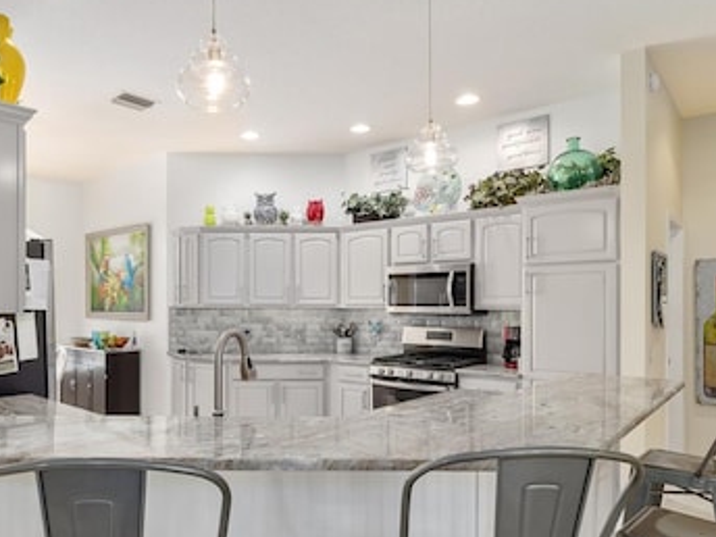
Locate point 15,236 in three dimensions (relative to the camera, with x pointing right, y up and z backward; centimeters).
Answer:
(-130, 13, -212)

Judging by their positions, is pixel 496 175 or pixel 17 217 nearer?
pixel 17 217

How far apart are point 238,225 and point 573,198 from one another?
2.91 metres

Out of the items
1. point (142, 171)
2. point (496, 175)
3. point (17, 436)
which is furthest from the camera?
point (142, 171)

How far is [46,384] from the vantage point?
8.51 feet

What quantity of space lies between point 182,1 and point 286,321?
3.57 metres

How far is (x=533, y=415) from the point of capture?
205 centimetres

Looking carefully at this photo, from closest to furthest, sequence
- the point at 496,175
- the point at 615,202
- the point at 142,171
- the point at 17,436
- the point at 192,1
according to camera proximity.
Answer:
the point at 17,436
the point at 192,1
the point at 615,202
the point at 496,175
the point at 142,171

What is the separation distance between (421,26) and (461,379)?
8.26 feet

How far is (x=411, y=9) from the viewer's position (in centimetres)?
326

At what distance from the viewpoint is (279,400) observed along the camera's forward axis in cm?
542

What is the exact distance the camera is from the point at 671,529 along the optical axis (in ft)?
5.94

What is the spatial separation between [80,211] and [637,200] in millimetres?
5787

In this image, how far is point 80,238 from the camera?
6.88m

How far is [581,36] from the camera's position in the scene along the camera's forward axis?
377 cm

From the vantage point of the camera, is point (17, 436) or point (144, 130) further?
point (144, 130)

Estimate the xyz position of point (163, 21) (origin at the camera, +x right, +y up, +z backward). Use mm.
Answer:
(-1053, 1315, -3201)

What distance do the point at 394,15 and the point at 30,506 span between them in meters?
2.87

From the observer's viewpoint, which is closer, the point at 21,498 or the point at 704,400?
the point at 21,498

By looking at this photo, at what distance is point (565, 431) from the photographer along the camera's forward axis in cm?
180

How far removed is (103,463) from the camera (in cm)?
93

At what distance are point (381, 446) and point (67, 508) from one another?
782 mm

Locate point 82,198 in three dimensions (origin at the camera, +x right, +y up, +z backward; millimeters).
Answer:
(-3347, 852, -6929)
